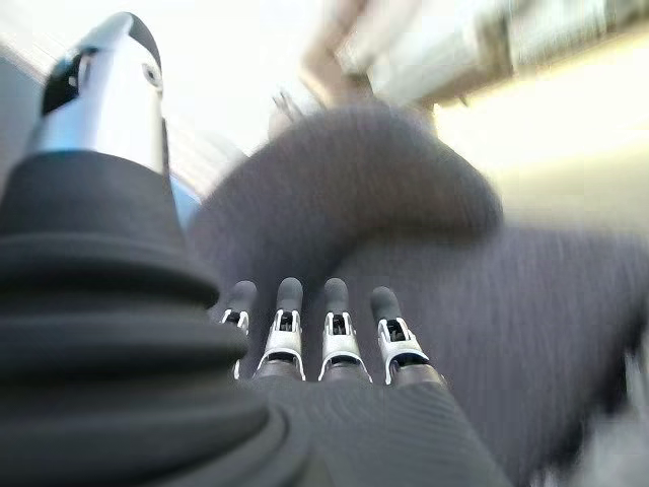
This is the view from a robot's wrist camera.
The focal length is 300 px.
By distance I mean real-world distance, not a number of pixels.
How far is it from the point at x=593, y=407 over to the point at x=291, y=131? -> Roughly 66.5 centimeters.
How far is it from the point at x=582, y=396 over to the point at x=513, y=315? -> Roughly 9.8 centimeters.
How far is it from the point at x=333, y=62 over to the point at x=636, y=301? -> Roughly 211.4 centimeters.
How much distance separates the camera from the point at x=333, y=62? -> Roughly 197.3 centimeters.
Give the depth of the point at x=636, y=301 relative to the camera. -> Roughly 30.2 centimeters.
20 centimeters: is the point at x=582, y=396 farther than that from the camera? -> Yes.
